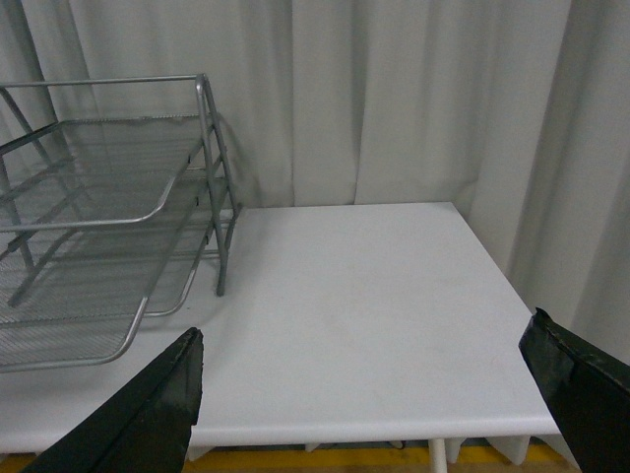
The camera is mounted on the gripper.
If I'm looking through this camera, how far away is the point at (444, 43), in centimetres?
That's 60.2 centimetres.
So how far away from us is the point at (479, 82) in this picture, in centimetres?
62.5 centimetres from the camera.
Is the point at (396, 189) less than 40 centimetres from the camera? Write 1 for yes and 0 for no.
0
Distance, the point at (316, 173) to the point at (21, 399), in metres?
That's roughly 0.531 metres.
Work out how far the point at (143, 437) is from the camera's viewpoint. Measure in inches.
That's 2.8 inches.
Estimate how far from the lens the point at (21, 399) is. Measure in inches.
Around 16.1 inches.
